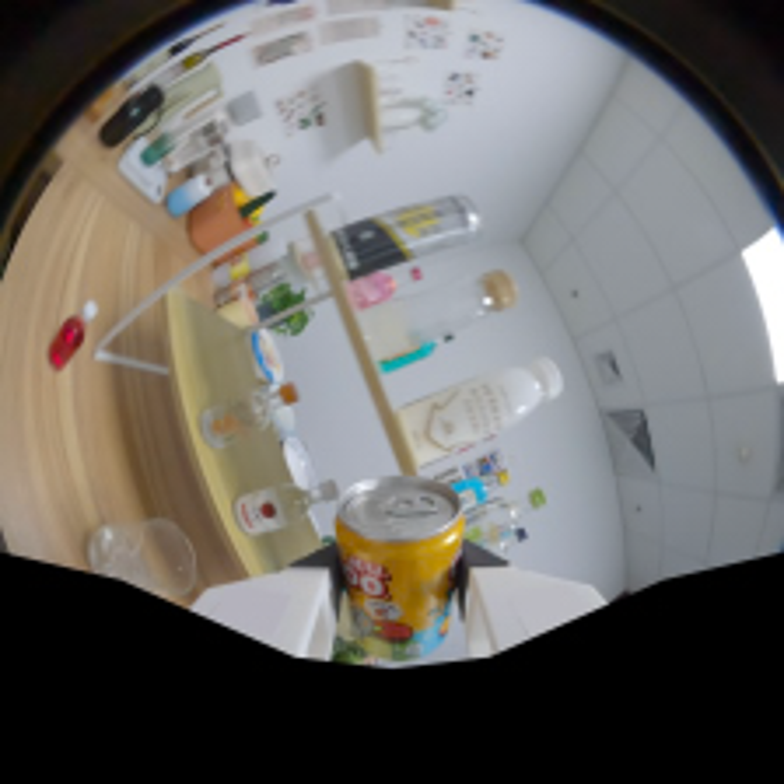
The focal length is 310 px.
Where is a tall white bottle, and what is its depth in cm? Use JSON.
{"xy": [439, 425], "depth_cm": 23.2}
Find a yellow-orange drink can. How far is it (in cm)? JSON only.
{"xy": [397, 540], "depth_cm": 8.5}
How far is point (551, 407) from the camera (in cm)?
203.9
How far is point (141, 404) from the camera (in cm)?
32.1
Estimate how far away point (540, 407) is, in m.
2.04
